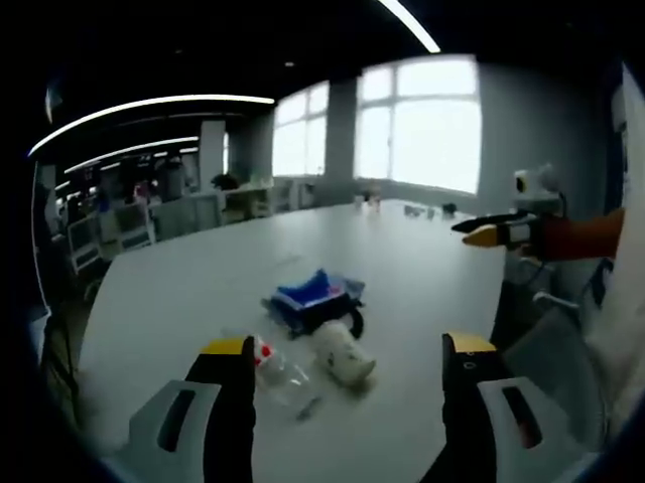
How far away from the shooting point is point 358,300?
1.406ft

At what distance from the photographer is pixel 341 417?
21.0 cm

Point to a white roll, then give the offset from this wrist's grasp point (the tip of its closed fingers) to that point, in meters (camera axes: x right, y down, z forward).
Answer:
[344, 354], offset (0.004, 0.088, 0.129)

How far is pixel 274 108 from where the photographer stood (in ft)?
12.62

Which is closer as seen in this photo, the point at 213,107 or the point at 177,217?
the point at 177,217

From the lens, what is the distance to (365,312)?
42.9 centimetres

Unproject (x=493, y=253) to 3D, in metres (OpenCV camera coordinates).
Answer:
(0.674, 0.023, 0.791)

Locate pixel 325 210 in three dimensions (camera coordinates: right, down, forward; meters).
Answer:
(-0.121, -0.248, 1.413)

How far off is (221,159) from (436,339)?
19.449ft

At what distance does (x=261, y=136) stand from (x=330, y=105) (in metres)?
2.27

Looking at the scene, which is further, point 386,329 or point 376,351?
point 386,329

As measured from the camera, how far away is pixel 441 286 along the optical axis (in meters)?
0.53

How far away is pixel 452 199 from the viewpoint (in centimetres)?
217.9

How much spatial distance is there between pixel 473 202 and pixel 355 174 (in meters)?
1.69

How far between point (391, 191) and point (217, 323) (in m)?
2.64

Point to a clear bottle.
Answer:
[279,375]

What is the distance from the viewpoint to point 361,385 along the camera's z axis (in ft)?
0.85

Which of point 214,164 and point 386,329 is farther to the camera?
point 214,164

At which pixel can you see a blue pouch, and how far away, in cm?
(312, 294), 42.1 cm

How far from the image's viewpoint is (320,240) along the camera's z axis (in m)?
0.84
